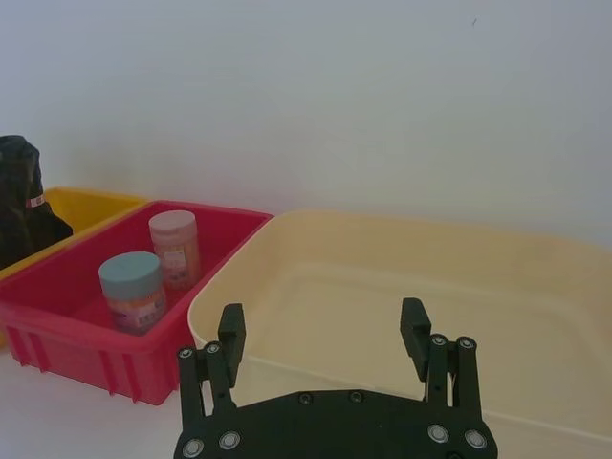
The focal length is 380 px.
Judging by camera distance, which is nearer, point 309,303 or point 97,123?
point 309,303

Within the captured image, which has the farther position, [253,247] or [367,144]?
[367,144]

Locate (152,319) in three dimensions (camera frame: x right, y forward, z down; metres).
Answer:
(-0.135, 0.326, 0.079)

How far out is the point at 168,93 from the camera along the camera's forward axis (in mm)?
463

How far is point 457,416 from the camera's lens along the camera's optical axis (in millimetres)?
105

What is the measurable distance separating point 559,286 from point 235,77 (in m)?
0.427

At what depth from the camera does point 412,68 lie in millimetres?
375

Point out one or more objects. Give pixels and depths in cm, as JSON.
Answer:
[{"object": "cream tub", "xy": [431, 230], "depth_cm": 42.8}]

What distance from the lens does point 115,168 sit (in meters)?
0.535

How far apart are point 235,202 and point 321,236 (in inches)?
5.13

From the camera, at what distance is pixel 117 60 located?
46.3cm

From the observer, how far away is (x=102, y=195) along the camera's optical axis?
52.4 cm

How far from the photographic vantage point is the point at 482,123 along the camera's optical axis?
0.378 meters

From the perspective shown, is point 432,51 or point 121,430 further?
point 432,51

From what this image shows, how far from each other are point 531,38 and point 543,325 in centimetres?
27.5

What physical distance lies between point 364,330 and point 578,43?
1.060 ft

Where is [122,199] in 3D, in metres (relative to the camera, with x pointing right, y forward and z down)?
(-0.254, 0.514, -0.041)

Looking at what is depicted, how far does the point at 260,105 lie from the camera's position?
0.439m
